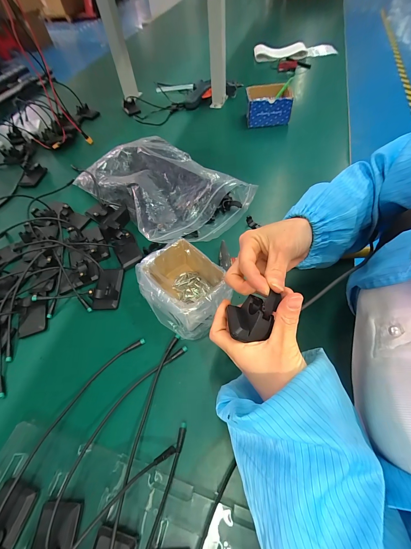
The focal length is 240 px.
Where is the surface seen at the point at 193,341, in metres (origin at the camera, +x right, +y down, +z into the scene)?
(-0.019, 0.107, 0.383)

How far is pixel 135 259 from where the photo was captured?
1.543 ft

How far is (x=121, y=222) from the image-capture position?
1.766 ft

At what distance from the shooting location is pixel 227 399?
0.206 m

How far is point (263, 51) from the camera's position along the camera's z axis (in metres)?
1.024

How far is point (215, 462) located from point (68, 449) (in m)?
0.194

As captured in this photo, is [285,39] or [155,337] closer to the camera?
[155,337]

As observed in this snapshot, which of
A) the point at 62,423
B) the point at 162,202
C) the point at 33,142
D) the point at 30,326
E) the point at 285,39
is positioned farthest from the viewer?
the point at 285,39

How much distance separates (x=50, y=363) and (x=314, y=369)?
0.398 meters

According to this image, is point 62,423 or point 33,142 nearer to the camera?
point 62,423

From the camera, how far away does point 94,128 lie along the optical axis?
85.0cm

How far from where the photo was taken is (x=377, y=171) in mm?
318

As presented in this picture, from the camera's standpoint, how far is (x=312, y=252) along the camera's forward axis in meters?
0.285

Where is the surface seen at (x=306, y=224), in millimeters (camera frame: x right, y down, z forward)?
(111, -55, 262)

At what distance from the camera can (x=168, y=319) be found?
1.258 ft

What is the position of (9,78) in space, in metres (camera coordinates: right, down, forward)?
(-1.017, -1.015, 1.239)

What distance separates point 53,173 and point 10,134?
24.4cm

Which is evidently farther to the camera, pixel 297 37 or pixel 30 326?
pixel 297 37

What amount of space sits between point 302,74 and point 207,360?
3.819ft

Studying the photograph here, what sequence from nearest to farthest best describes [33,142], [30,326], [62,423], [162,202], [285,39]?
[62,423]
[30,326]
[162,202]
[33,142]
[285,39]

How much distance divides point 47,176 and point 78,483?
2.418ft

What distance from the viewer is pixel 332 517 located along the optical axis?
0.568 feet

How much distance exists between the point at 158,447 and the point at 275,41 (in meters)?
2.354
